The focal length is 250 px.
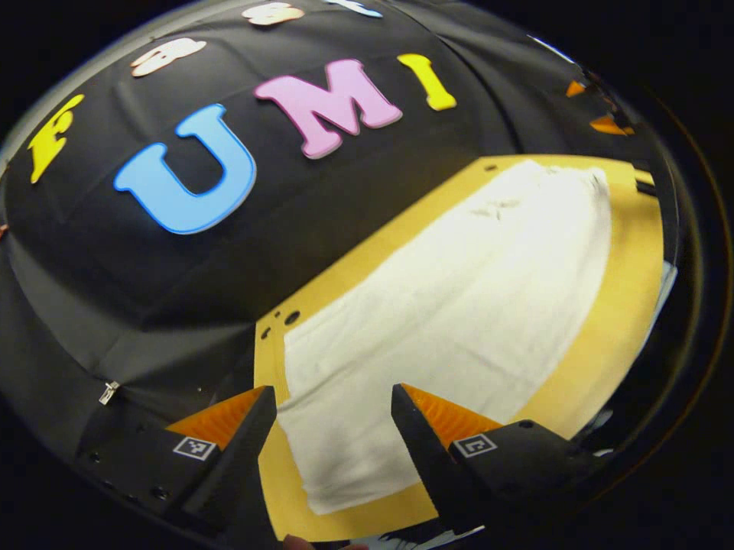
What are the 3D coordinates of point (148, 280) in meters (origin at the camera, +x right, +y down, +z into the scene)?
(-0.613, 0.015, 0.490)

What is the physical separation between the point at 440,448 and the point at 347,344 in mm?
395

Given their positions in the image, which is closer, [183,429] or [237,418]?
[183,429]

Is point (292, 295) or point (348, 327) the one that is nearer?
point (348, 327)

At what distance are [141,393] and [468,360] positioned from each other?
829mm

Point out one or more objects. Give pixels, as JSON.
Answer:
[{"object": "white cloth trousers", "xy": [455, 305]}, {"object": "yellow wooden table", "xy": [614, 321]}]

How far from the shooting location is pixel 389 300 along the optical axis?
1.645 ft

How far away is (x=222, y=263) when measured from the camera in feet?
1.960

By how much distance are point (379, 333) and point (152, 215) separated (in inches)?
24.93

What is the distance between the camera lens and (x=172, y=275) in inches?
20.73

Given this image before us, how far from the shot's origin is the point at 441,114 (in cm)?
67.5

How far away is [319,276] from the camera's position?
0.789 meters

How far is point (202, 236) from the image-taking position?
0.536 m

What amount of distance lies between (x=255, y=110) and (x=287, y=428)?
805 mm

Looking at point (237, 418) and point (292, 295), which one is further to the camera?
point (292, 295)

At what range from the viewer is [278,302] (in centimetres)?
76.1

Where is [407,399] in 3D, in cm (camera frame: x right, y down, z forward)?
(2.5, 7.7, 11.9)

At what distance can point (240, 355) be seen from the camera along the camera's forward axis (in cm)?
71.7
